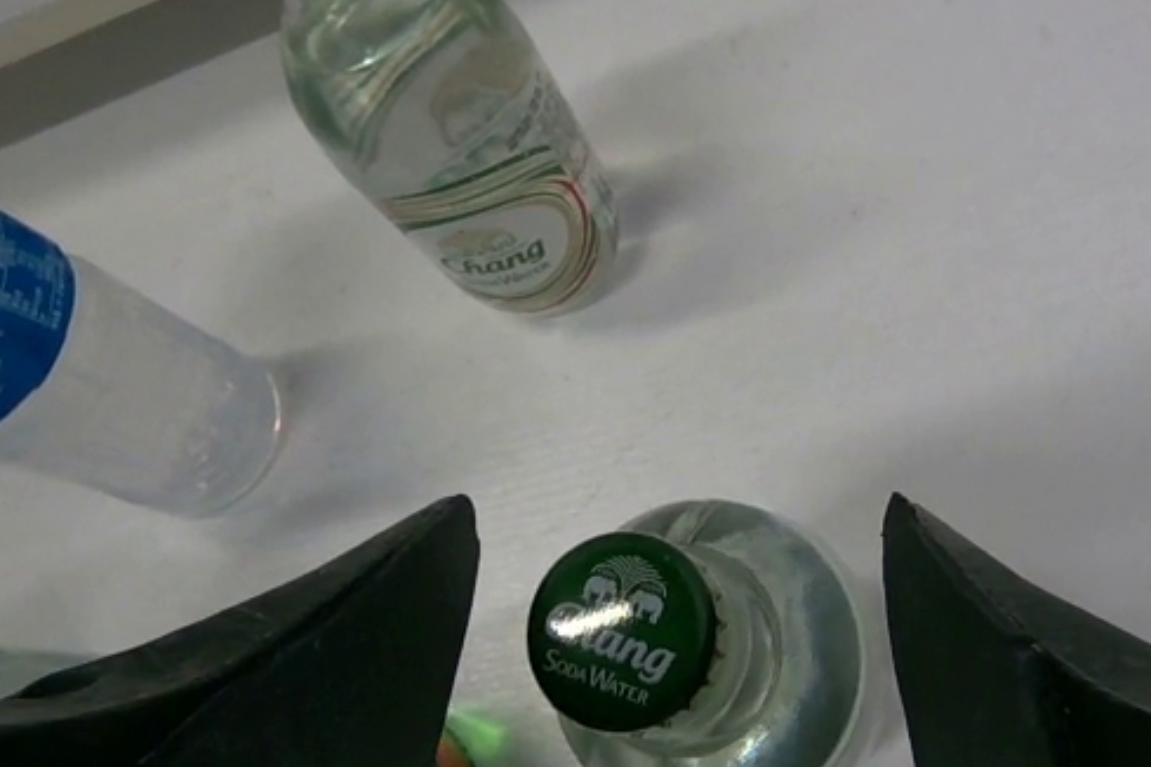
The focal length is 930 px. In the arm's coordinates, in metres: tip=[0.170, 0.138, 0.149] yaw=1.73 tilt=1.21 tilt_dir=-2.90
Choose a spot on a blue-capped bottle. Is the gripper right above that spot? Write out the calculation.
Blue-capped bottle: at (69, 382)
Going straight down, the gripper lands at: (802, 622)
Gap right in the image ≈ -0.196 m
Gap up in the image ≈ 0.061 m
Image right, in the arm's axes = (cos(yaw), sin(yaw)) = (cos(1.73), sin(1.73)) = (-0.159, 0.987)
Image up, in the arm's axes = (-sin(yaw), cos(yaw)) = (-0.987, -0.159)
Move = gap right × image right + gap up × image up = -0.196 × (-0.159, 0.987) + 0.061 × (-0.987, -0.159) = (-0.029, -0.203) m
Goal = tip + move = (0.170, 0.138) + (-0.029, -0.203) = (0.141, -0.065) m
Distance to move = √((-0.029)² + (-0.203)²) = 0.205 m
Lined up (within 0.02 m)? 0.205 ≥ 0.02, so no
